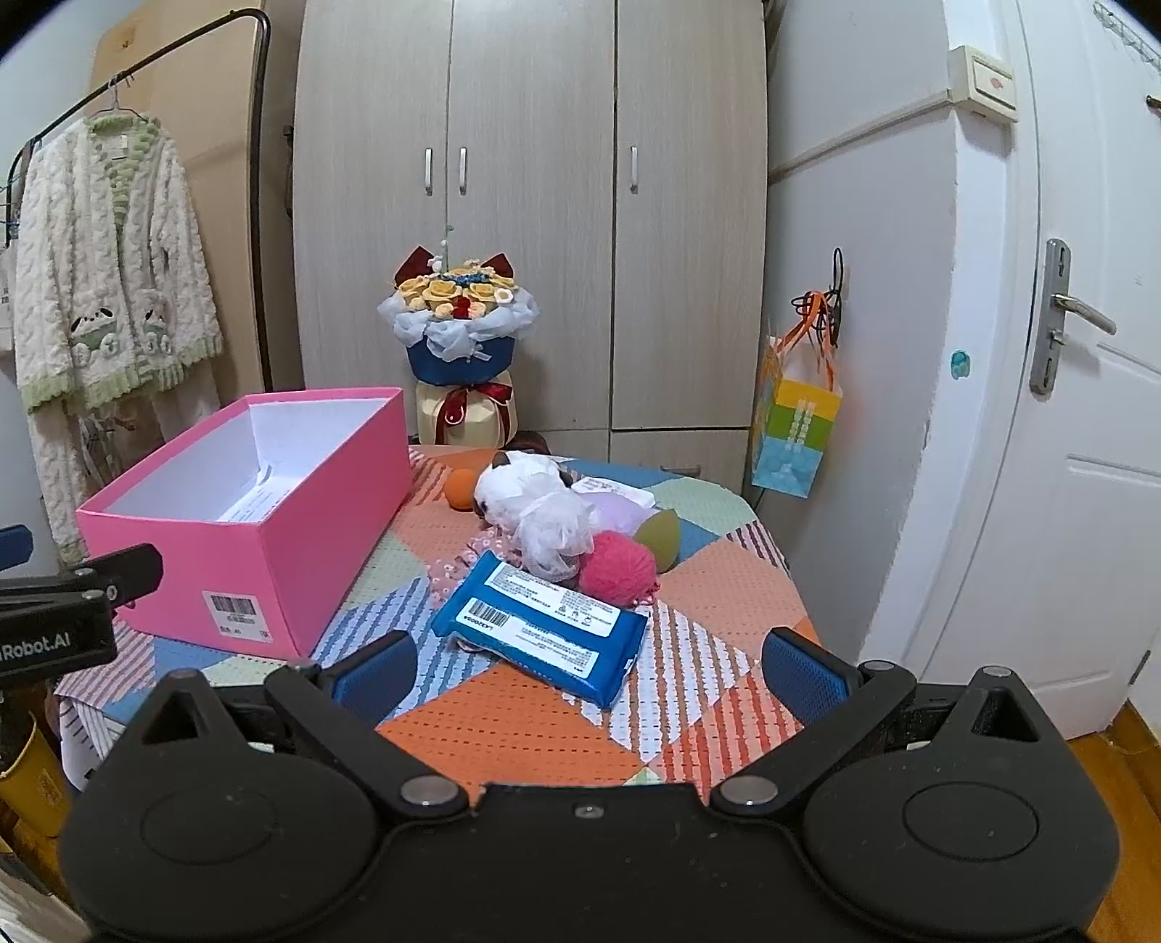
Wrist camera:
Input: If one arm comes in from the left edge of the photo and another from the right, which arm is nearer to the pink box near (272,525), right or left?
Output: Left.
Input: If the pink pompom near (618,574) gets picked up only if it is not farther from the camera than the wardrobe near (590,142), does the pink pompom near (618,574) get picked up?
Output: Yes.
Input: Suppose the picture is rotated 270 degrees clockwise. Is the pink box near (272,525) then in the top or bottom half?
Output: Bottom.
